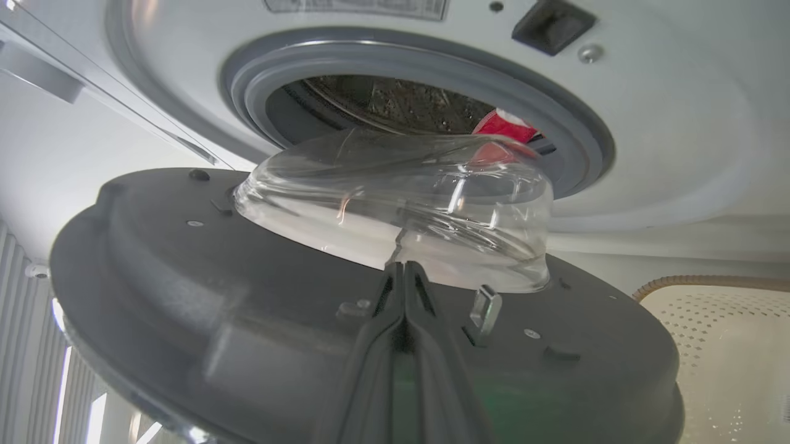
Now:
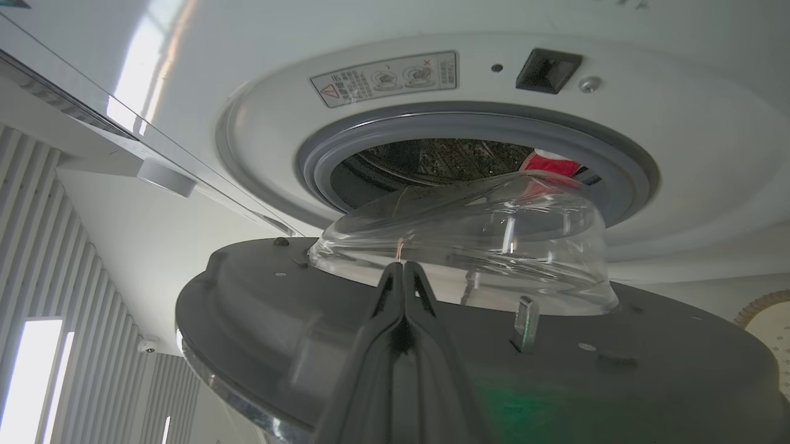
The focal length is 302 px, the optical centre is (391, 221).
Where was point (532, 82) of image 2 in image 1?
[530, 35]
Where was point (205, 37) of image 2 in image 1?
out of view
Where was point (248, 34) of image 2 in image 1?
out of view
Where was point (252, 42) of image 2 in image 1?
out of view
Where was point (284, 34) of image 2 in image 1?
out of view
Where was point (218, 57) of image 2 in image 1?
out of view
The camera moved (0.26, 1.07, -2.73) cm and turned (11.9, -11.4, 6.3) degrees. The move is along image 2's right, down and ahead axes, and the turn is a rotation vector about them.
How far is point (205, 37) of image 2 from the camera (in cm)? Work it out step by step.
Match in image 1: out of view, so can't triangulate
Depth by eye ≈ 13.2 cm
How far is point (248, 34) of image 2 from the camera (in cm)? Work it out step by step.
Match in image 1: out of view, so can't triangulate
Depth by eye ≈ 12.6 cm
